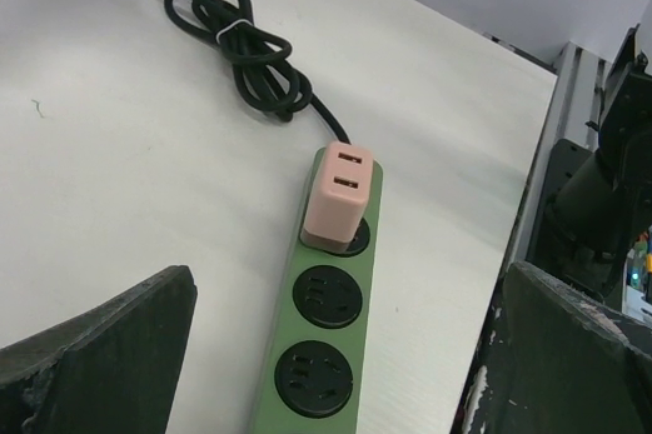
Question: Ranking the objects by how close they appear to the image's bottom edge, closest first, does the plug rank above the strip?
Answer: no

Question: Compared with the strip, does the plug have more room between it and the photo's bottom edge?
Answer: yes

